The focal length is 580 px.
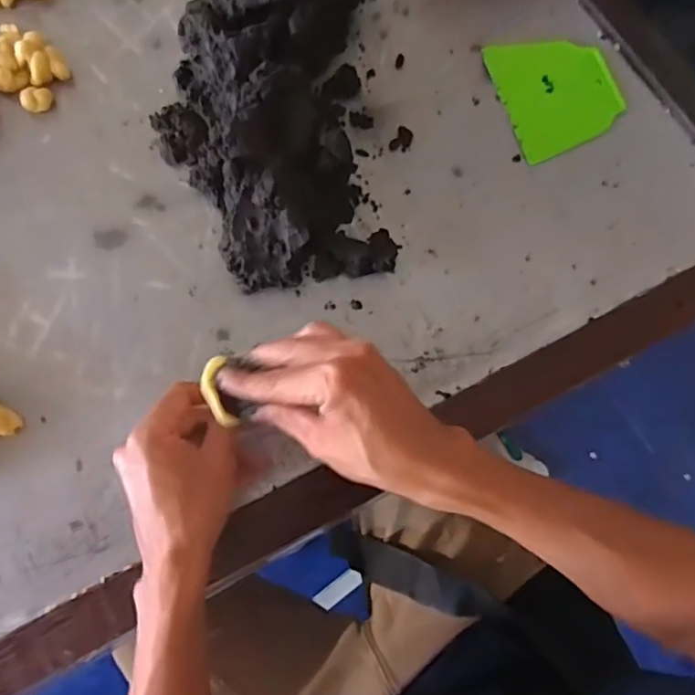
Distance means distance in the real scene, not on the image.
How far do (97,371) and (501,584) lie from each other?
36.3 cm

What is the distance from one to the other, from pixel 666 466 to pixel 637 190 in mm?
803

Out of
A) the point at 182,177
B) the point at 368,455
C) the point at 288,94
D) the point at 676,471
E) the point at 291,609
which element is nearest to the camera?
the point at 368,455

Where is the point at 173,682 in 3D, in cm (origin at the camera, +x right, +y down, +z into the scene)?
(-9.6, 18.4, 33.3)

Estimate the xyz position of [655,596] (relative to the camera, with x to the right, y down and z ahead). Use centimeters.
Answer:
(18.1, 14.6, 35.4)

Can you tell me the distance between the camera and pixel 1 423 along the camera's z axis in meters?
0.426

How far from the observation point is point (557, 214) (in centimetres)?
50.0

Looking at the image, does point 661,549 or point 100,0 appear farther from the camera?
point 100,0

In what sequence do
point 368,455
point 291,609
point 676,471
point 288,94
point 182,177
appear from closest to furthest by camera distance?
point 368,455
point 288,94
point 182,177
point 291,609
point 676,471

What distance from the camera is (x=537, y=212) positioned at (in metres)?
0.497

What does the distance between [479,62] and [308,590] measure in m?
0.932

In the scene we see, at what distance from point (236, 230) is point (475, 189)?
21.1 cm

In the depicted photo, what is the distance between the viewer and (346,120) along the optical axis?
0.514 meters

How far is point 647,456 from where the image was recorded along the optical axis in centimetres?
113.0

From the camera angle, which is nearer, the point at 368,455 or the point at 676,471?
the point at 368,455

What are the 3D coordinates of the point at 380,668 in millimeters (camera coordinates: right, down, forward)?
(26, 258, 488)

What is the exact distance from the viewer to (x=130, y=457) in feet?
1.202

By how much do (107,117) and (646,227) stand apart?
0.481 m

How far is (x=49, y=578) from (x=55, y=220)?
0.906ft

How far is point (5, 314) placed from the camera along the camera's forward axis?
463mm

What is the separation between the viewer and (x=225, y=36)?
468mm

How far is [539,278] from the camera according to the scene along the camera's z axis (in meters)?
0.479

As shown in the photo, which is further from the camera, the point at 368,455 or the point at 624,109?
the point at 624,109
